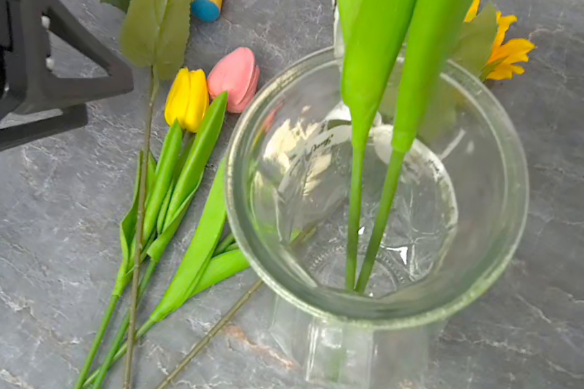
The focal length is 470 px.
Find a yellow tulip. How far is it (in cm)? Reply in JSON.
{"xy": [188, 98], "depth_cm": 34.9}
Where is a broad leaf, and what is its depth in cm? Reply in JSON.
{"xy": [155, 32], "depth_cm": 34.6}
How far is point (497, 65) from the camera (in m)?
0.347
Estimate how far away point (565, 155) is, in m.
0.333
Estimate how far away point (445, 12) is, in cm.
11.7
